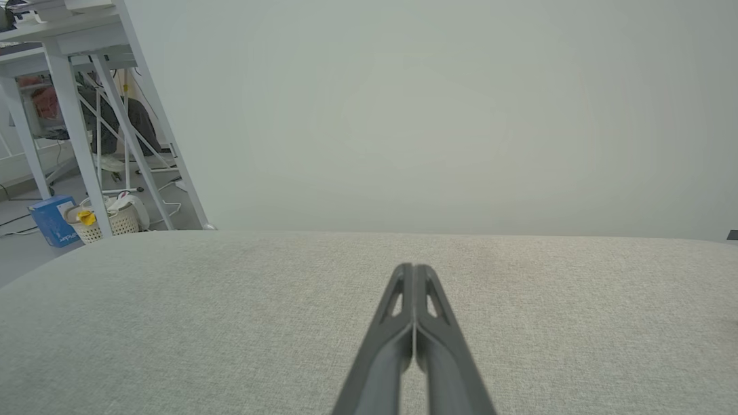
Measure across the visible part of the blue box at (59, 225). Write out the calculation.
Real size ≈ 18.9 cm
Edges: (48, 198), (67, 244)
Size in the image = √((67 − 48)² + (244 − 198)²) = 50 px
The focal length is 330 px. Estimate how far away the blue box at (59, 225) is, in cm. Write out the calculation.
Depth = focal length × real size ÷ size in the image = 330 × 18.9 ÷ 50 = 124.7 cm
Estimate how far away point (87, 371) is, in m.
0.270
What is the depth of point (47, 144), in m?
2.071
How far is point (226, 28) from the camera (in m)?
0.563
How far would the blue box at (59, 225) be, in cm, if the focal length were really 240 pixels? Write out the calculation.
Depth = focal length × real size ÷ size in the image = 240 × 18.9 ÷ 50 = 90.7 cm
